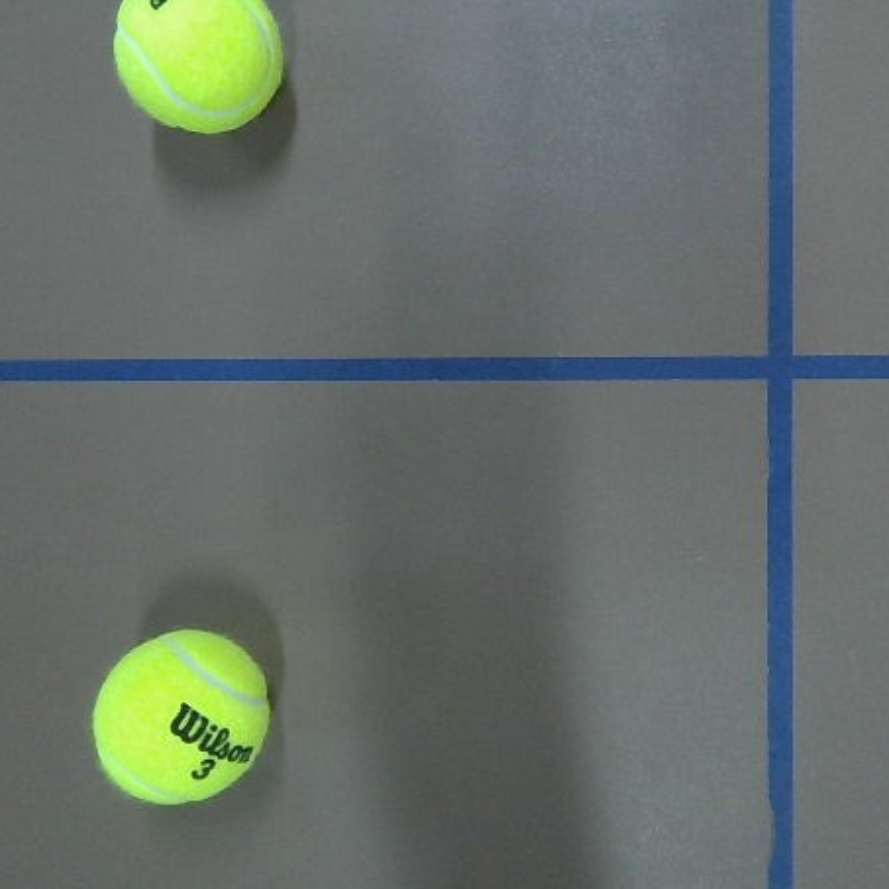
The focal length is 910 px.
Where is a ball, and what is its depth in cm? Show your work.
Pixel: (201, 59)
Opposite edges: (114, 47), (281, 47)
Size in pixels = 281 - 114 = 167 px
Physical size: about 6.7 cm
Depth = focal length * physical size / size in pixels = 910 * 6.7 / 167 = 36.5 cm
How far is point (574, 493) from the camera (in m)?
0.40
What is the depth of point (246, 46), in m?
0.37
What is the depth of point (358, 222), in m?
0.41
